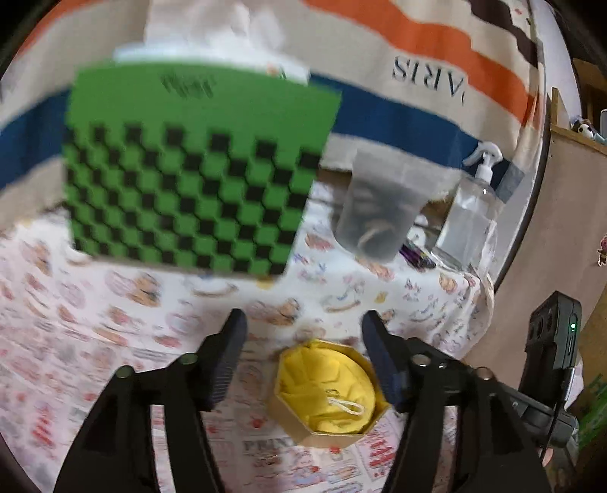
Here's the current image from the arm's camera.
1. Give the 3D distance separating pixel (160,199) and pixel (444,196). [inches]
14in
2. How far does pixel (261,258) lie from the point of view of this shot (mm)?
158mm
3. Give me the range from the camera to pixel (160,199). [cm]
12cm
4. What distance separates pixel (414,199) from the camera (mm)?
209mm
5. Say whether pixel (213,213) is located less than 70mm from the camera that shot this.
no
